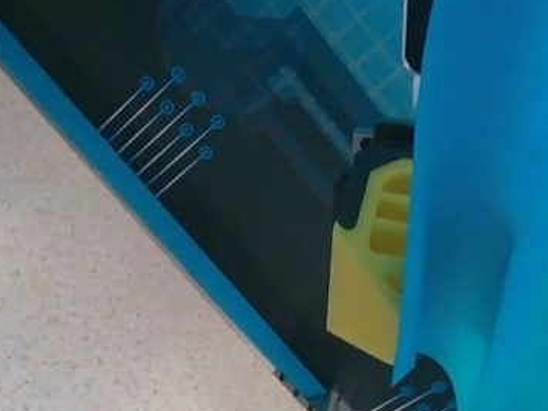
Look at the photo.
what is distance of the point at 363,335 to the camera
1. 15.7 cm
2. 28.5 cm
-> 1
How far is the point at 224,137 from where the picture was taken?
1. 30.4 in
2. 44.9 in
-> 1
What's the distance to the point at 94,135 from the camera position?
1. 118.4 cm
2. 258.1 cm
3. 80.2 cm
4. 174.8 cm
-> 3
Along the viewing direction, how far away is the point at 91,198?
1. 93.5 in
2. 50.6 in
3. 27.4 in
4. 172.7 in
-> 3
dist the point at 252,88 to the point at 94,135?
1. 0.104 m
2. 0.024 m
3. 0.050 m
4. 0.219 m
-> 4
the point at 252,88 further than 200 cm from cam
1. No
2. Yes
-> 1
